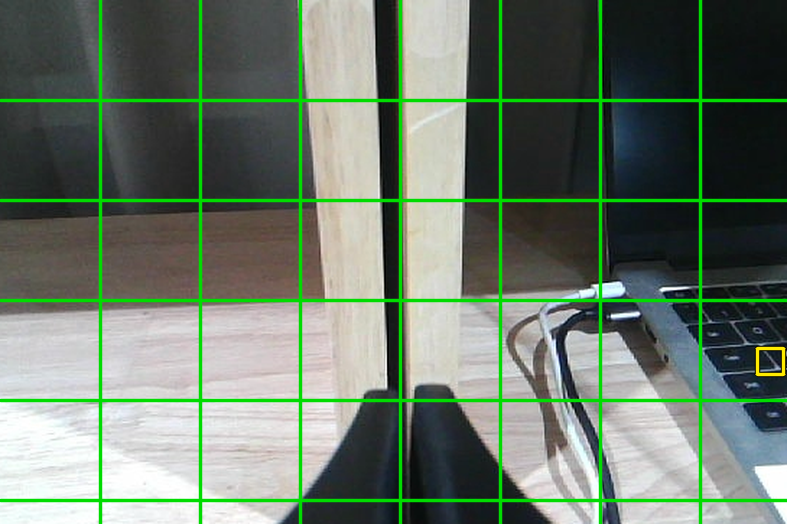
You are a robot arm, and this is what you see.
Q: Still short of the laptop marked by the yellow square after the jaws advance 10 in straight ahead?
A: Nope.
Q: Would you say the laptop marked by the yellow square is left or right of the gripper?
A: right
